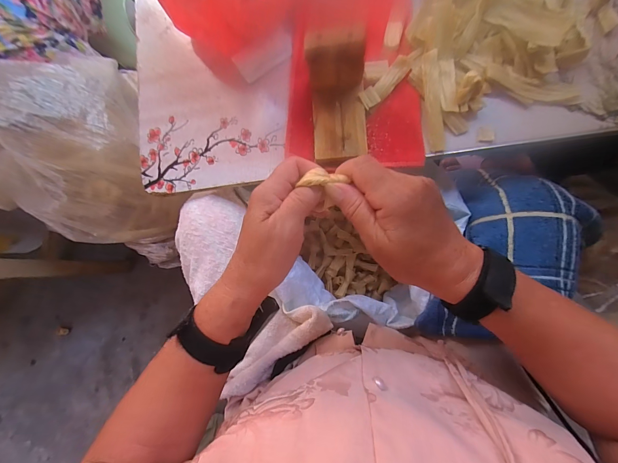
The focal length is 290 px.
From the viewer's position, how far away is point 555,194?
1.055 feet

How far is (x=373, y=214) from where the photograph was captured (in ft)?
0.702

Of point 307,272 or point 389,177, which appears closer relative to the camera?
point 389,177

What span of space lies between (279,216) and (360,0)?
0.999 feet

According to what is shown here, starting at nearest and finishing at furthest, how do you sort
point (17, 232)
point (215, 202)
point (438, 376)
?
point (438, 376) < point (215, 202) < point (17, 232)

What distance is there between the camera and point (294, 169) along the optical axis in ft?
0.774

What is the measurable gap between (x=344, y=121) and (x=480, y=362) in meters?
0.318

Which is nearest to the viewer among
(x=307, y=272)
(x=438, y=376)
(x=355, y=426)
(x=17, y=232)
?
(x=355, y=426)

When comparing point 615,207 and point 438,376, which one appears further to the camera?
point 615,207

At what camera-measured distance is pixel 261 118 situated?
0.371 metres

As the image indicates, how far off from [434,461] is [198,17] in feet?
1.497

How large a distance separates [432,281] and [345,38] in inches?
9.37

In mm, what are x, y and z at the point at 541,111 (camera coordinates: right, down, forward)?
(256, -132, 320)

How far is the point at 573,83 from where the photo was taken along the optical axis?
1.043 feet

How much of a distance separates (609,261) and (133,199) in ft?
2.808

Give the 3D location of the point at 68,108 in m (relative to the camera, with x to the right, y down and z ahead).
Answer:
(-0.360, -0.185, 0.435)

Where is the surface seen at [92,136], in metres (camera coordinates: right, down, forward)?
(-0.335, -0.147, 0.450)

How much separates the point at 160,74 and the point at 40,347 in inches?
40.09

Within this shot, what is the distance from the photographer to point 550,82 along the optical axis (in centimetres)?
32.0

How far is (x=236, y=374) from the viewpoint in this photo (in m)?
0.368

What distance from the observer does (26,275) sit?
2.013ft

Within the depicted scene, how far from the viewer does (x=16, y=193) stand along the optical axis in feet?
1.632

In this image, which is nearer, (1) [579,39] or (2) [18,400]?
(1) [579,39]
